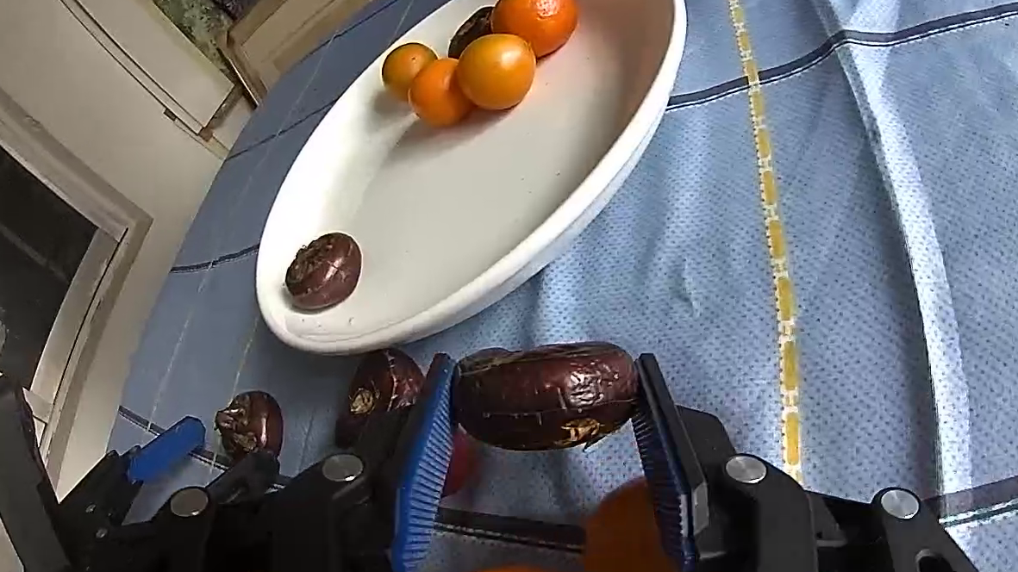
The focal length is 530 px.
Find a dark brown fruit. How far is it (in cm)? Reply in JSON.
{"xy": [559, 395], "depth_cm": 10.4}
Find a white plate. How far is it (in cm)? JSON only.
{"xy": [454, 217], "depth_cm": 23.7}
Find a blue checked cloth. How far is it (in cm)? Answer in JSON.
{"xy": [938, 259], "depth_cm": 11.8}
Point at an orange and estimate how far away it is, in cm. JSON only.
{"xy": [627, 563], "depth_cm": 9.6}
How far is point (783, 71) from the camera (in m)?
0.188
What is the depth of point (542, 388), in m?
0.105
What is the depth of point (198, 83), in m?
1.267
